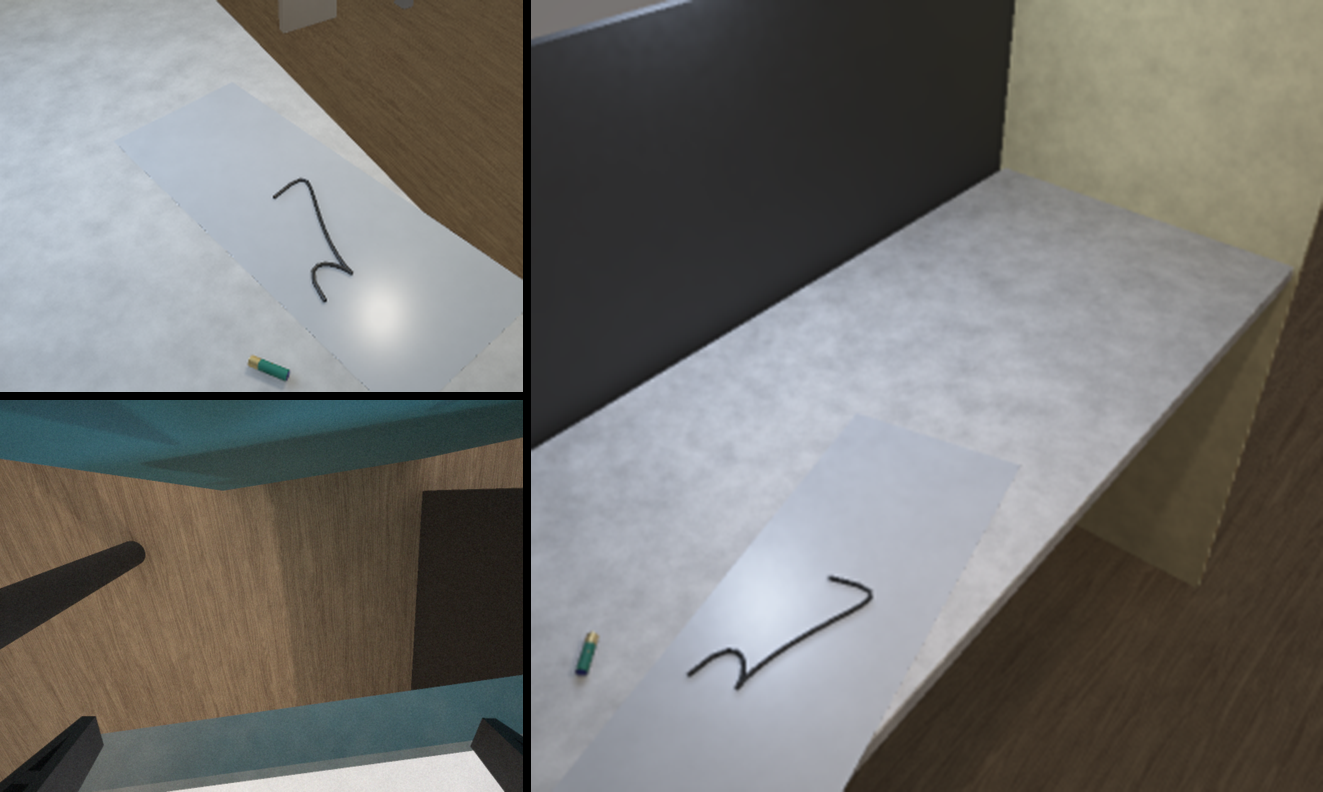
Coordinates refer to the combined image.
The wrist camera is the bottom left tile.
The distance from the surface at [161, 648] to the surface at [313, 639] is 639 mm.
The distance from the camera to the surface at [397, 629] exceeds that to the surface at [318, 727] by 1031 mm.
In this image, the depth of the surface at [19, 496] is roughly 909 mm.
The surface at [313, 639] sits 1136 mm from the camera.
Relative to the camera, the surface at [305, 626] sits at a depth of 1112 mm.
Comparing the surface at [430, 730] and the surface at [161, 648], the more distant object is the surface at [161, 648].
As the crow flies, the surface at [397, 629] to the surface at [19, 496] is 1481 mm.
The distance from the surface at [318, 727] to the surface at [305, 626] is 1026 mm.
